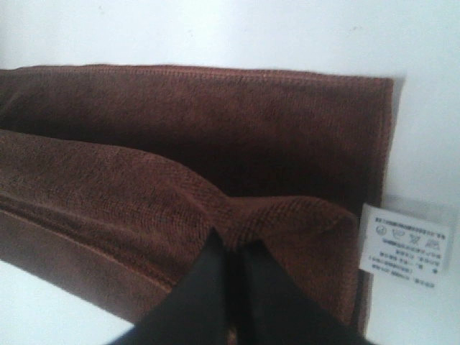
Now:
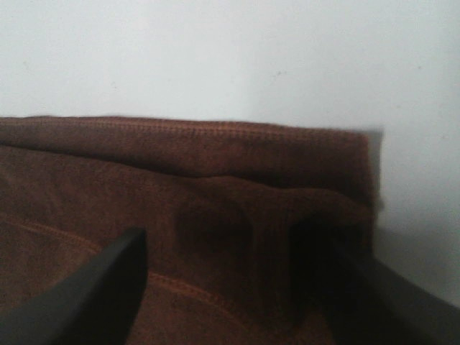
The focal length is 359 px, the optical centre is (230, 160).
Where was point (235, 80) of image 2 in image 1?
[310, 39]
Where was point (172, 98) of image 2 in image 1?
[248, 54]
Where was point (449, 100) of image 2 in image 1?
out of view
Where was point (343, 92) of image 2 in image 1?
[411, 54]
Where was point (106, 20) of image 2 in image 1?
out of view
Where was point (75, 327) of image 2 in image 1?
on the gripper
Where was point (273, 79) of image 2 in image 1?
[346, 40]
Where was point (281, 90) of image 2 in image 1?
[353, 51]
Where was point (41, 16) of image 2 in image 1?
out of view
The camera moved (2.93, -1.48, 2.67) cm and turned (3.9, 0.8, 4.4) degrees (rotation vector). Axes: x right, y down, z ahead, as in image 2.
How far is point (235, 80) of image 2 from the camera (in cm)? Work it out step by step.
Match in image 1: (310, 39)
Lens distortion: small
Without the rotation = (310, 39) rotated by (-3.9, -0.8, -4.4) degrees = (295, 61)
Shift in x = 295 - 235 = 60 px
Pixels from centre = 295 - 230 = 65 px
Depth = (focal length * move right - pixels from centre * move ahead) / shift = (359 * 2.93 - 65 * 2.67) / 60 = (1051.87 - 173.55) / 60 = 878.32 / 60 = 14.6 cm
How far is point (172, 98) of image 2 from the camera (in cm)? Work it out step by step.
Match in image 1: (248, 54)
Lens distortion: small
Without the rotation = (248, 54) rotated by (-3.9, -0.8, -4.4) degrees = (236, 79)
Shift in x = 236 - 172 = 64 px
Pixels from centre = 236 - 230 = 6 px
Depth = (focal length * move right - pixels from centre * move ahead) / shift = (359 * 2.93 - 6 * 2.67) / 64 = (1051.87 - 16.02) / 64 = 1035.85 / 64 = 16.2 cm
